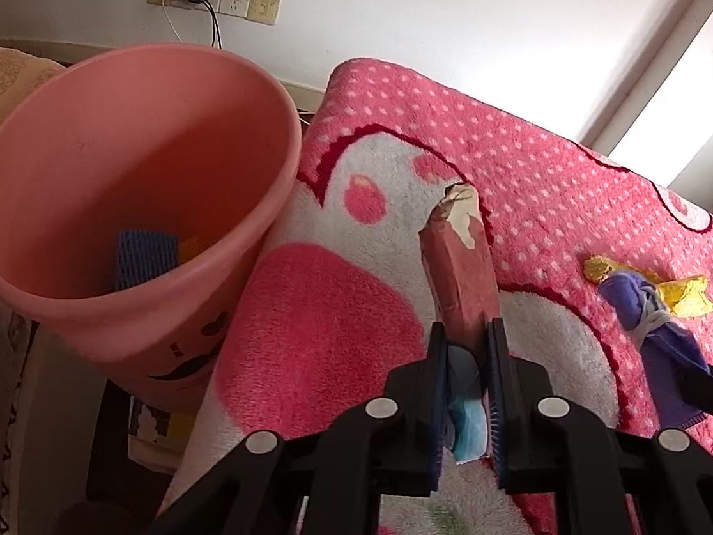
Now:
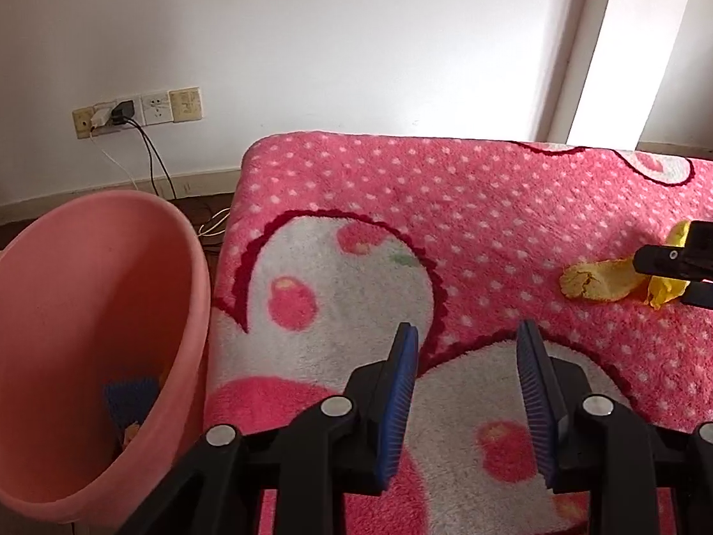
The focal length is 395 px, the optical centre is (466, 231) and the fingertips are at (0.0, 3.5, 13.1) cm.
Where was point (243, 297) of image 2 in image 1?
[325, 178]
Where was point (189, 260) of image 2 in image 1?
[287, 128]
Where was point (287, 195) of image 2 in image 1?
[378, 111]
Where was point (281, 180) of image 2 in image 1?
[375, 97]
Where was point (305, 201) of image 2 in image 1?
[392, 122]
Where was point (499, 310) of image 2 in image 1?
[532, 268]
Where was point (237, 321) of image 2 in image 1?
[316, 195]
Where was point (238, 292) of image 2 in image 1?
[322, 172]
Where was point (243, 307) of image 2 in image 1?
[324, 186]
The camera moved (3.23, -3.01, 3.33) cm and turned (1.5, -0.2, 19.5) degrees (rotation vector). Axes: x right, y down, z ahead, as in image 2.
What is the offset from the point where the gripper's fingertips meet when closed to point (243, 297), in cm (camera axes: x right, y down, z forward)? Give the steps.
Same point in image 1: (325, 178)
Lens distortion: too large to triangulate
Estimated depth ~ 17.8 cm
Right of the camera ~ -11.6 cm
Down from the camera ~ 3.4 cm
From the fingertips = (right, down, depth) - fingertips = (-11.6, 3.4, 17.8) - (0.0, 3.5, 13.1) = (-11.6, -0.1, 4.7) cm
Is that point where the fingertips would close? no
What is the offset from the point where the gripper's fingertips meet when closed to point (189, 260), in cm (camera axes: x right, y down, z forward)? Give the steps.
Same point in image 1: (287, 128)
Lens distortion: too large to triangulate
Estimated depth ~ 17.0 cm
Right of the camera ~ -14.6 cm
Down from the camera ~ 1.5 cm
From the fingertips = (right, down, depth) - fingertips = (-14.6, 1.5, 17.0) - (0.0, 3.5, 13.1) = (-14.6, -2.0, 3.9) cm
Is that point where the fingertips would close? no
